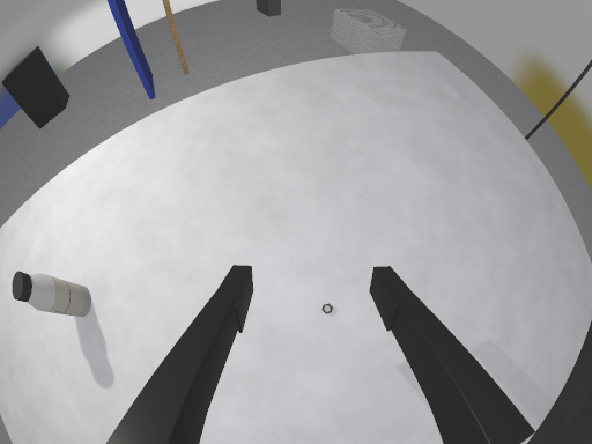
The camera depth at the spot at (309, 285) is 0.242 m.
The camera depth at the bottle at (51, 294) is 0.149 m.
The camera depth at the spot at (408, 100) is 0.370 m.
The camera depth at the spot at (187, 183) is 0.282 m.
